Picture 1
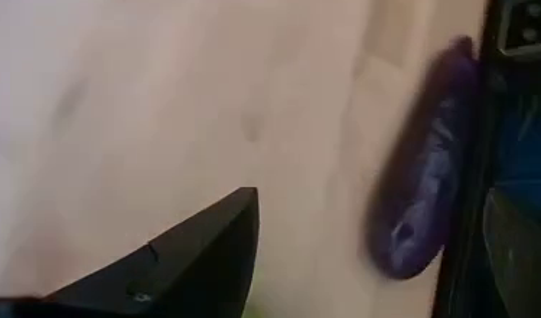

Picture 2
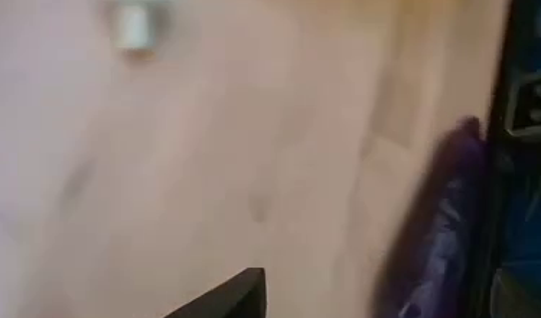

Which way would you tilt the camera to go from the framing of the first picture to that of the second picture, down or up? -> up
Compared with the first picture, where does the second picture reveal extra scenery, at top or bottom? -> top
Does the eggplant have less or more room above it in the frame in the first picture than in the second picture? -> less
